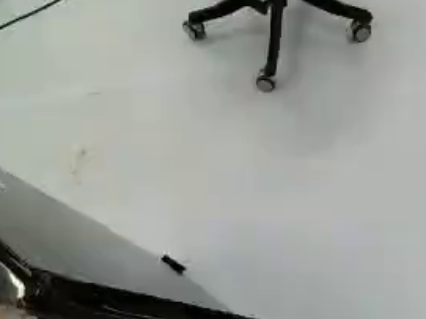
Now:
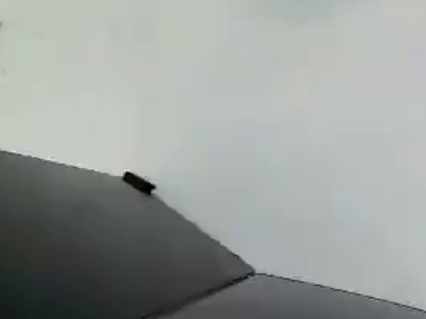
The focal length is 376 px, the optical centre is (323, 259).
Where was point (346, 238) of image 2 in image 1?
[343, 310]
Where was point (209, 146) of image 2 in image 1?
[233, 238]
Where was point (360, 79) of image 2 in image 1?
[352, 191]
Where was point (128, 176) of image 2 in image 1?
[166, 258]
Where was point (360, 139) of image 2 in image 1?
[353, 232]
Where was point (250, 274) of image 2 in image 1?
out of view
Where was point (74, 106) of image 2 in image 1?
[130, 208]
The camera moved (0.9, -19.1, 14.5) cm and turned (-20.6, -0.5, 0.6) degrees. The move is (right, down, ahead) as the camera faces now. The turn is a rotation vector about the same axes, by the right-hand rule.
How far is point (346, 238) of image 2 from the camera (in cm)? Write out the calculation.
In image 1: (343, 310)
Lens distortion: small
Without the rotation = (343, 310) rotated by (20.6, 0.5, -0.6) degrees = (347, 173)
Shift in y = 173 - 238 = -65 px
Pixels from centre = 173 - 259 = -86 px
Depth = (focal length × move down - pixels from centre × move ahead) / shift = (376 × (-19.1) - (-86) × 14.5) / (-65) = (-7181.6 - (-1247)) / (-65) = -5934.6 / (-65) = 91.3 cm
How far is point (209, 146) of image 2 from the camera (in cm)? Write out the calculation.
In image 1: (233, 238)
Lens distortion: small
Without the rotation = (233, 238) rotated by (20.6, 0.5, -0.6) degrees = (228, 94)
Shift in y = 94 - 146 = -52 px
Pixels from centre = 94 - 259 = -165 px
Depth = (focal length × move down - pixels from centre × move ahead) / shift = (376 × (-19.1) - (-165) × 14.5) / (-52) = (-7181.6 - (-2392.5)) / (-52) = -4789.1 / (-52) = 92.1 cm
